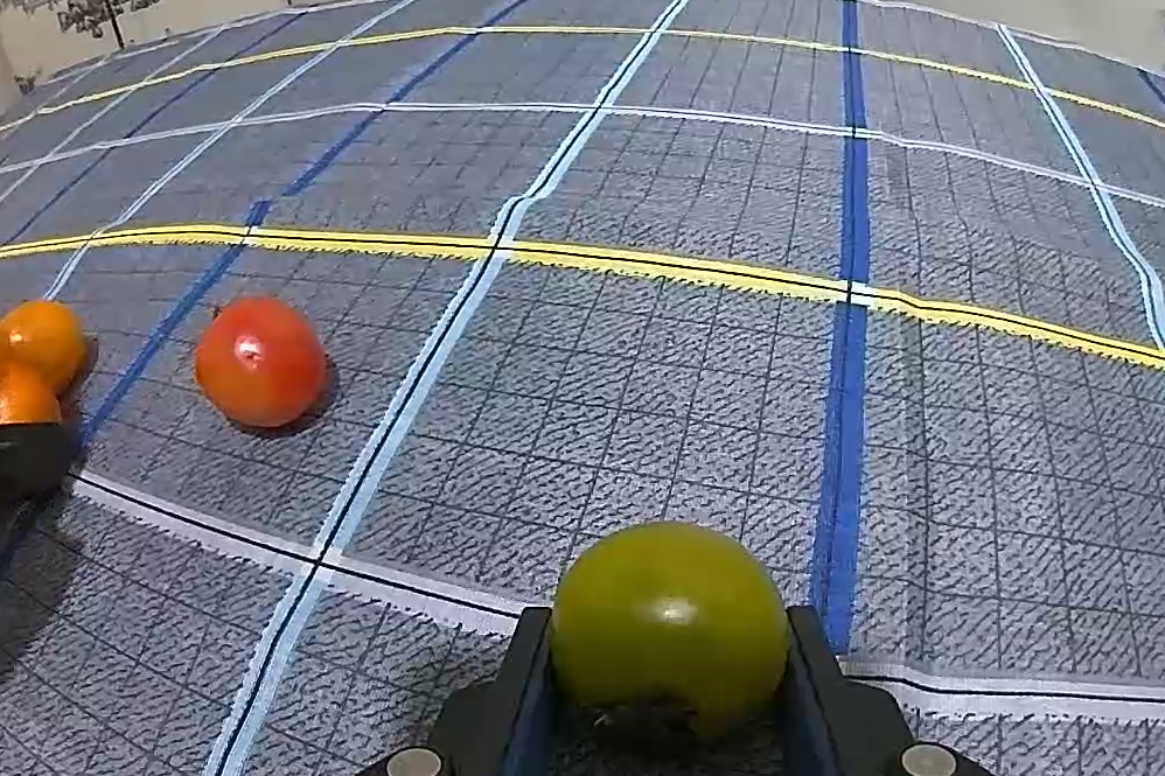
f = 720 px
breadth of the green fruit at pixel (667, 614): 3.5 centimeters
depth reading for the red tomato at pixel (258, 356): 14.8 centimeters
